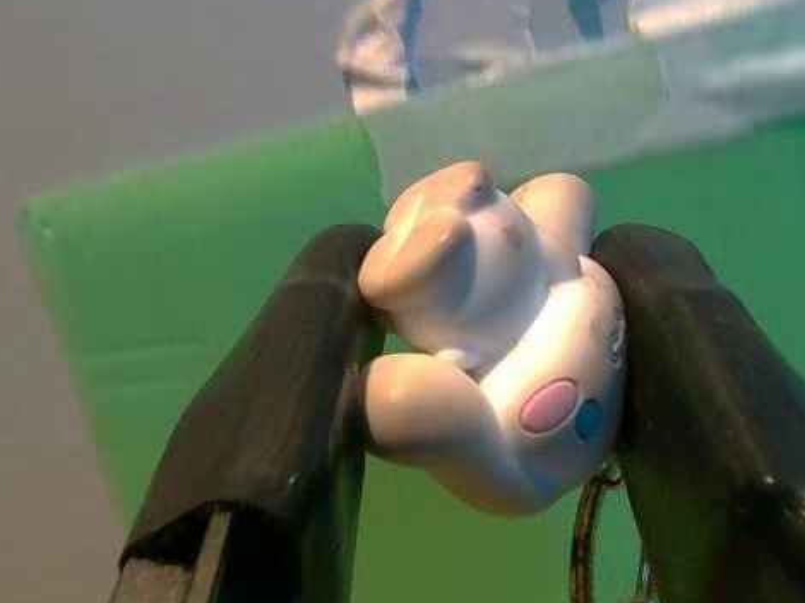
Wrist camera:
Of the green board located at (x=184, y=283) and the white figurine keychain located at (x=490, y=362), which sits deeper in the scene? The green board.
